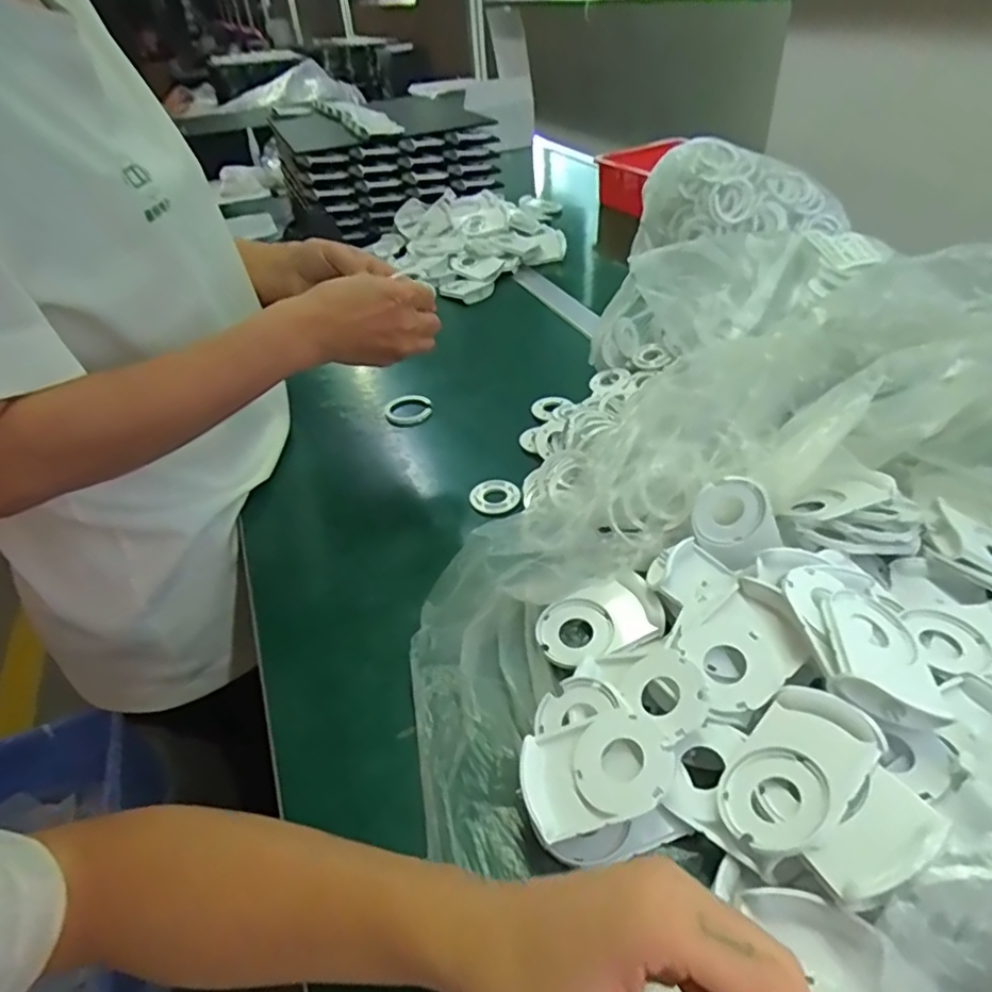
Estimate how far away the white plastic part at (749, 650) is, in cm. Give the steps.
Edges: (709, 704), (801, 633)
Physical span ≈ 6.8 cm
Span in pixels = √((801 - 709)² + (704 - 633)²) = 116 px
Focal length ≈ 630 px
Depth = focal length · physical span / span in pixels = 630 · 6.8 / 116 = 36.9 cm
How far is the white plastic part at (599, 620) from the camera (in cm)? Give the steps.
Edges: (539, 644), (657, 597)
Physical span ≈ 8.7 cm
Span in pixels = √((657 - 539)² + (644 - 597)²) = 127 px
Depth = focal length · physical span / span in pixels = 630 · 8.7 / 127 = 43.2 cm
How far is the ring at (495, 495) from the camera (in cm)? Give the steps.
Edges: (468, 498), (522, 498)
Physical span ≈ 4.8 cm
Span in pixels = 522 - 468 = 54 px
Depth = focal length · physical span / span in pixels = 630 · 4.8 / 54 = 56.0 cm
